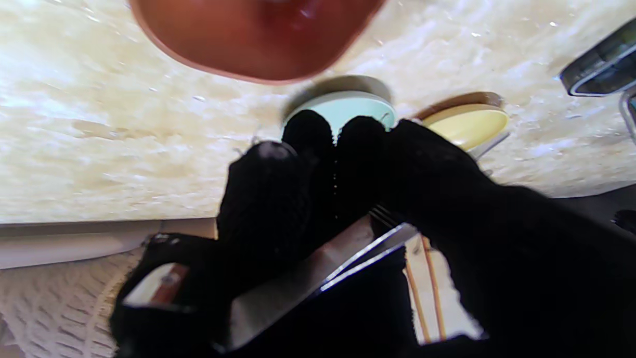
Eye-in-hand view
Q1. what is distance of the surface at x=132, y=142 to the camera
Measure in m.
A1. It's roughly 0.253 metres from the lens.

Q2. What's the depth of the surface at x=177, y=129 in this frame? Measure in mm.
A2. The camera is 246 millimetres from the surface at x=177, y=129.

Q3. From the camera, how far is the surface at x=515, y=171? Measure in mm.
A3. 519 millimetres from the camera.

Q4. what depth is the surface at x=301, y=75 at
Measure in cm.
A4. Around 15.1 centimetres.

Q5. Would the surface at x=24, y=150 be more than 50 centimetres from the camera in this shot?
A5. No

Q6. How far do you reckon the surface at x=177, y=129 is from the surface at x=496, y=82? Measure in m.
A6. Roughly 0.279 metres.

